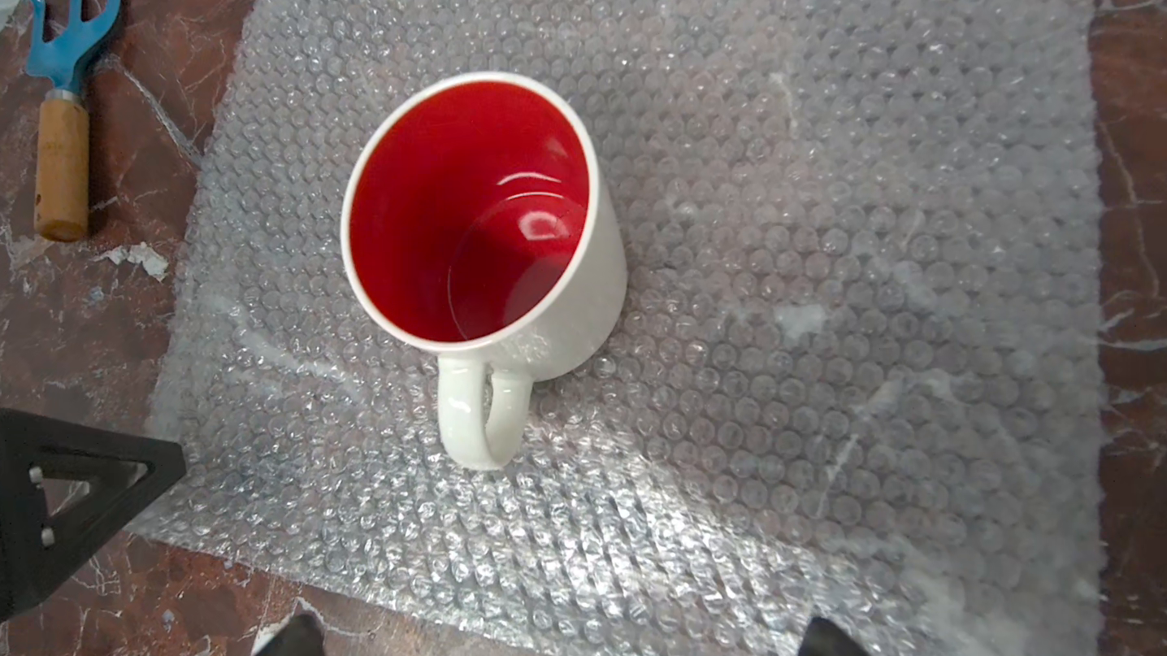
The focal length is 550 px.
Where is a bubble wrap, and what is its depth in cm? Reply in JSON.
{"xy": [820, 440], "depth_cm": 20.5}
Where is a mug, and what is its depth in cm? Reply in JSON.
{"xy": [479, 219], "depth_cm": 22.6}
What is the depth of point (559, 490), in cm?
22.3
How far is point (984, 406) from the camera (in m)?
0.195
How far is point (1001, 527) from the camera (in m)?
0.186
